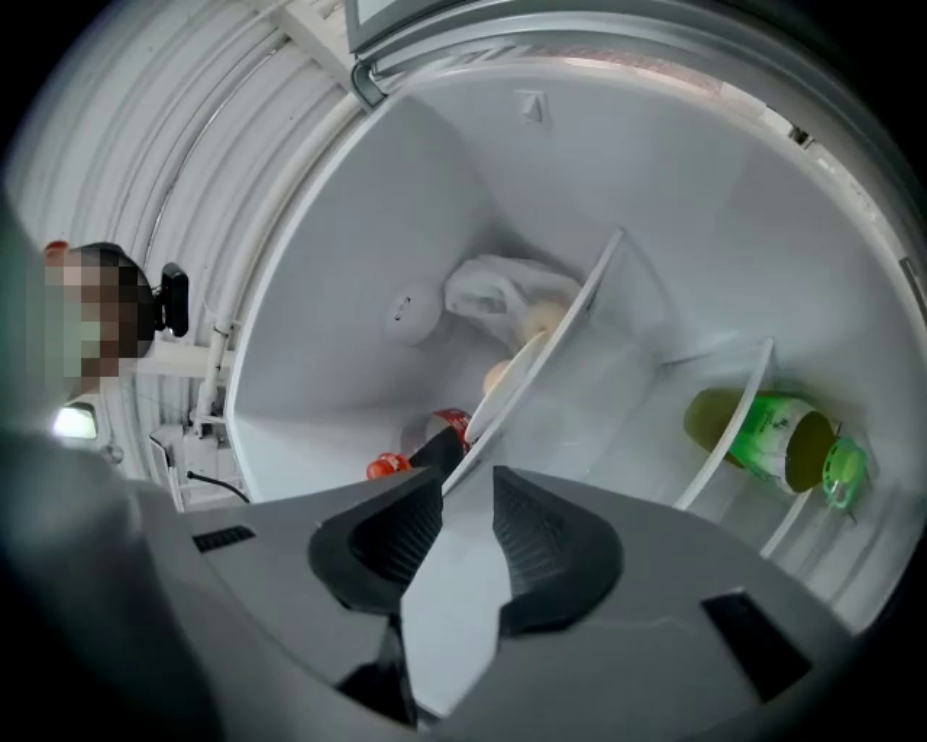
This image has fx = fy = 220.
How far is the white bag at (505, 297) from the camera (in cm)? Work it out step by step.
Actual size ≈ 12.9 cm
Edge pixels: (484, 329), (531, 261)
Size in the image = sqrt((531 - 484)^2 + (329 - 261)^2) = 83 px
Depth = focal length * actual size / size in the image = 220 * 12.9 / 83 = 34.2 cm
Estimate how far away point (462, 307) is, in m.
0.34
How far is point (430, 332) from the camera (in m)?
0.38
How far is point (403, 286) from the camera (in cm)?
28.8
